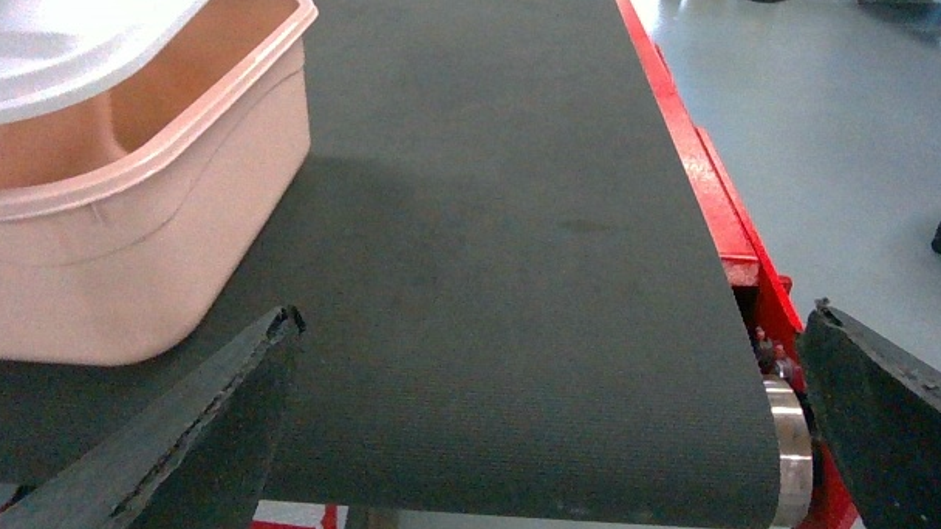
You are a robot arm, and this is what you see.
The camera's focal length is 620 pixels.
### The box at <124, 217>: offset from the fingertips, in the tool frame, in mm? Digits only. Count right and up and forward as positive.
(-189, -93, 170)

